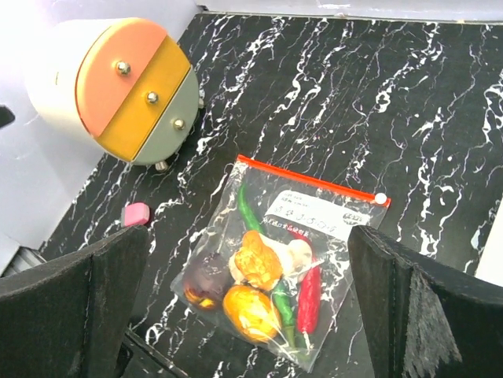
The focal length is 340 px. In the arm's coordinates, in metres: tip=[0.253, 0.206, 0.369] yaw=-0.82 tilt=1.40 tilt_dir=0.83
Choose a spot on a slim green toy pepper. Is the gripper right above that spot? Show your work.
Slim green toy pepper: pixel (281, 298)
Spot straight below the gripper: (364, 327)
Offset right in the image ≈ -0.101 m
Offset up in the image ≈ 0.040 m
Image right, in the arm's axes = (cos(yaw), sin(yaw)) = (cos(-0.82), sin(-0.82)) = (0.682, -0.731)
Image up, in the arm's axes = (-sin(yaw), cos(yaw)) = (0.731, 0.682)
Move = offset right × image right + offset up × image up = -0.101 × (0.682, -0.731) + 0.040 × (0.731, 0.682) = (-0.040, 0.101) m
Target = tip + move = (0.253, 0.206) + (-0.040, 0.101) = (0.213, 0.307) m
Distance to move = √((-0.040)² + 0.101²) = 0.109 m
Lined up (within 0.02 m)? 0.109 ≥ 0.02, so no
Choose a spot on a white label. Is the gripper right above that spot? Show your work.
White label: pixel (306, 210)
Spot straight below the gripper: (364, 327)
Offset right in the image ≈ -0.062 m
Offset up in the image ≈ 0.174 m
Image right, in the arm's axes = (cos(yaw), sin(yaw)) = (cos(-0.82), sin(-0.82)) = (0.682, -0.731)
Image up, in the arm's axes = (-sin(yaw), cos(yaw)) = (0.731, 0.682)
Move = offset right × image right + offset up × image up = -0.062 × (0.682, -0.731) + 0.174 × (0.731, 0.682) = (0.085, 0.164) m
Target = tip + move = (0.253, 0.206) + (0.085, 0.164) = (0.338, 0.370) m
Distance to move = √(0.085² + 0.164²) = 0.185 m
Lined up (within 0.02 m)? 0.185 ≥ 0.02, so no
